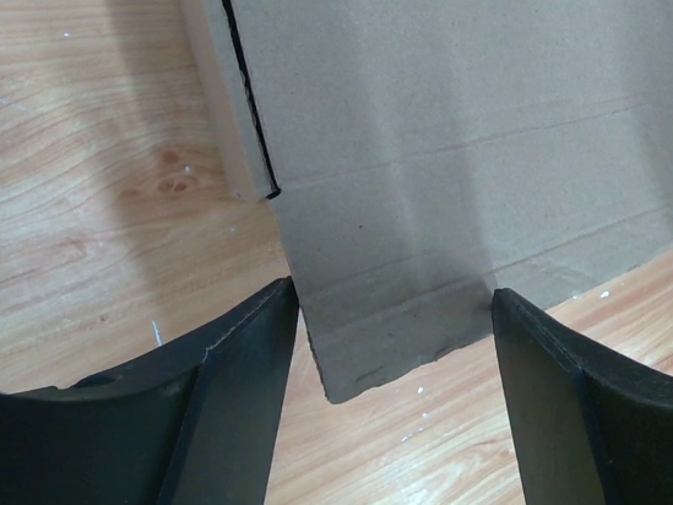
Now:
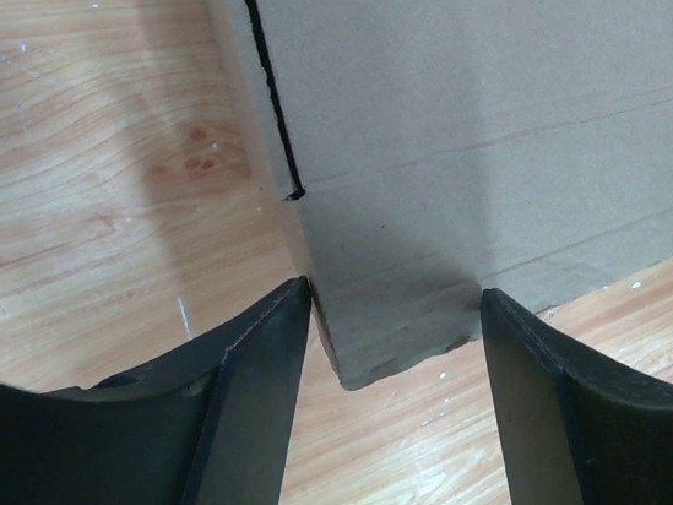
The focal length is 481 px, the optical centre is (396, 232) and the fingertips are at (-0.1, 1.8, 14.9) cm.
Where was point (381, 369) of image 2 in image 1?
[368, 378]
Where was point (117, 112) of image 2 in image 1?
[88, 137]
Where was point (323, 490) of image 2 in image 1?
out of view
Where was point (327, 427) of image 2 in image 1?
[306, 447]
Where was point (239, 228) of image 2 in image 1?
[213, 249]
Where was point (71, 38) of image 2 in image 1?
[42, 66]
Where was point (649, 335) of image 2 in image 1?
[619, 342]
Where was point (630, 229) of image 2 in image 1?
[606, 233]
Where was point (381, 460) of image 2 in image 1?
[361, 479]
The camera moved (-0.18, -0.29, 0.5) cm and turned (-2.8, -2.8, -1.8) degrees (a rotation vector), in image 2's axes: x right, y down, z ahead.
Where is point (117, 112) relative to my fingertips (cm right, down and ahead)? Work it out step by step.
Same point in image 1: (88, 137)
Lens distortion: small
Corrected for the turn = (88, 137) rotated by (2.8, 2.8, 1.8) degrees = (120, 106)
Disparity in y = 106 - 112 = -6 px, too small to triangulate
Depth by eye ≈ 16.2 cm
Right of the camera = (x - centre x) · depth / focal length = (117 - 396) · 16.2 / 481 = -9.4 cm
Down from the camera = (y - centre y) · depth / focal length = (112 - 232) · 16.2 / 481 = -4.0 cm
From the fingertips = (right, down, depth) - fingertips = (-9.4, -4.0, 16.2) - (-0.1, 1.8, 14.9) = (-9.3, -5.8, 1.3) cm
Would the fingertips close on that exact spot? no
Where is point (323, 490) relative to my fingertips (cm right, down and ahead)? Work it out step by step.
Same point in image 1: out of view, so can't triangulate
Depth by eye ≈ 22.4 cm
Right of the camera ≈ -3.5 cm
Down from the camera ≈ 12.2 cm
From the fingertips = (right, down, depth) - fingertips = (-3.5, 12.2, 22.4) - (-0.1, 1.8, 14.9) = (-3.4, 10.4, 7.5) cm
Would the fingertips close on that exact spot? no
